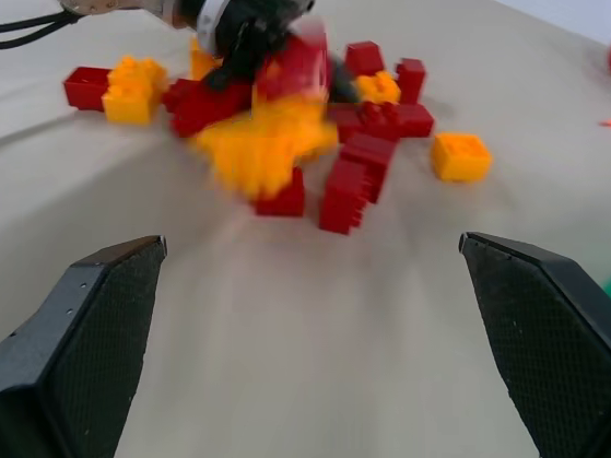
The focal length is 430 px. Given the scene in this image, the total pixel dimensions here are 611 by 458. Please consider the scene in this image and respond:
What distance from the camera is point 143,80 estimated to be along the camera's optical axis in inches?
11.64

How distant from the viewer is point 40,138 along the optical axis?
0.919ft

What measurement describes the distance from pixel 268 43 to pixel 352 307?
166 millimetres

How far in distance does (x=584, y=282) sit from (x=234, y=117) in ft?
0.867

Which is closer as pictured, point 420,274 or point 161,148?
point 420,274

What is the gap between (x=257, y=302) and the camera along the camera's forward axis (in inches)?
8.20

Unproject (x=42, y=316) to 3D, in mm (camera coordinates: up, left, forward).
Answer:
(-13, 39, 63)

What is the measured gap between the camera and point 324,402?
0.578 feet

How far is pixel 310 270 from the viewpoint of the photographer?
227 mm

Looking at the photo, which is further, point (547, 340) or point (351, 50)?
point (351, 50)

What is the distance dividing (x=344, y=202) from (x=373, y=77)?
0.162 metres

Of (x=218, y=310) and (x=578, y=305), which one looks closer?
(x=578, y=305)

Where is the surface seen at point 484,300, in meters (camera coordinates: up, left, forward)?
(-0.015, -0.039, 0.094)

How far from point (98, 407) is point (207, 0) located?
0.849 feet

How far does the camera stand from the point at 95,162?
10.55 inches

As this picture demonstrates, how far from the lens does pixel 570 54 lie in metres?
0.527

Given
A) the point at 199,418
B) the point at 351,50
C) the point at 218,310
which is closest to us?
the point at 199,418

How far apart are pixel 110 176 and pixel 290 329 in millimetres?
150

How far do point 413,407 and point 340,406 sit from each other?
31 mm

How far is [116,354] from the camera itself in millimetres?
72

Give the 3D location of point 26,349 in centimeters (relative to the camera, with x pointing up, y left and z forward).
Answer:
(-1.6, 3.8, 5.8)

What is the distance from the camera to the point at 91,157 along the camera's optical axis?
0.270m

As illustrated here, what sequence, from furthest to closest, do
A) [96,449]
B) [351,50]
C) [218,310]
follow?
[351,50] → [218,310] → [96,449]
